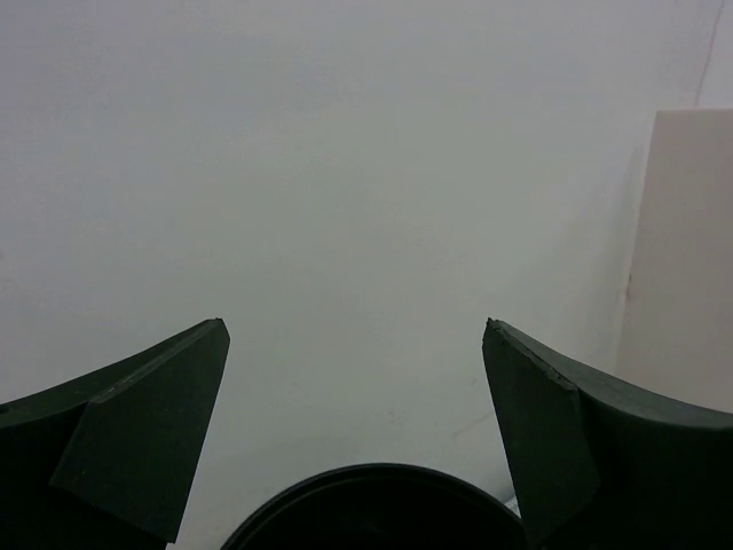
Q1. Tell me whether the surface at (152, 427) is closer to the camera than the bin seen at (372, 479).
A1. Yes

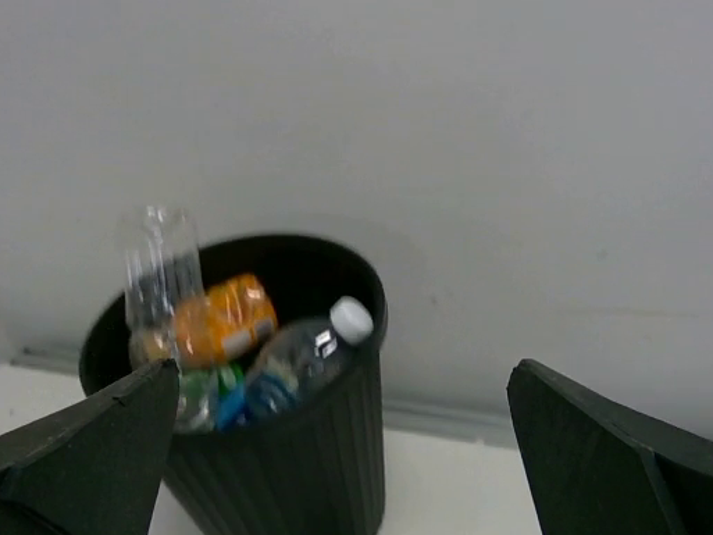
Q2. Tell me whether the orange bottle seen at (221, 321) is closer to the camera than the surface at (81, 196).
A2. Yes

